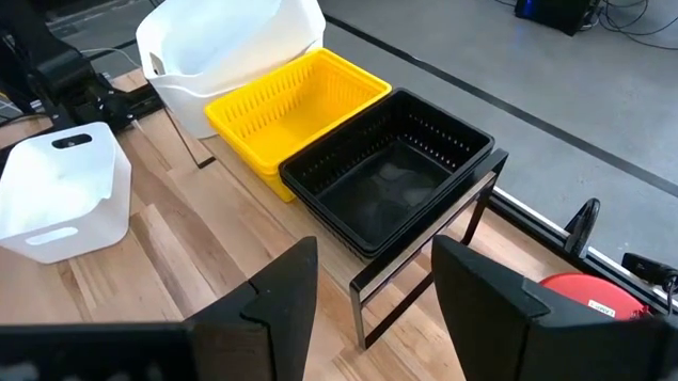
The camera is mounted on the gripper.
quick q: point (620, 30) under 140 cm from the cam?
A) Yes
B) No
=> B) No
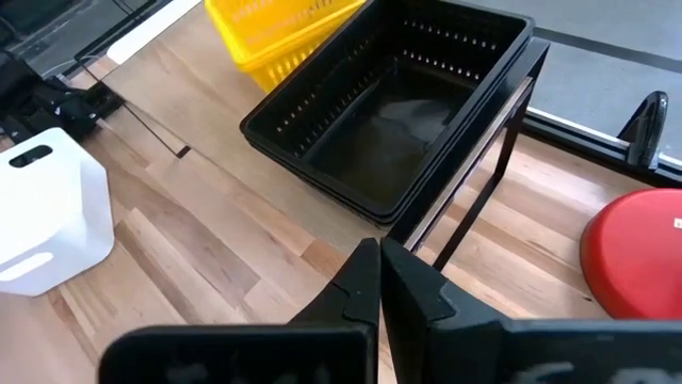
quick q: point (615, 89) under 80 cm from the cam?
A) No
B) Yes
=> A) No
